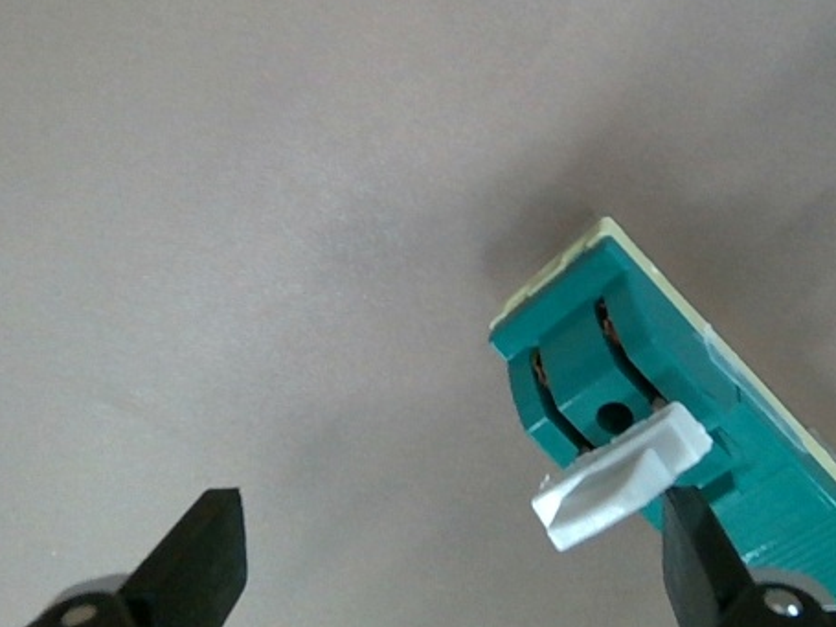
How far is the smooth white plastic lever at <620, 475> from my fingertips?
1.5in
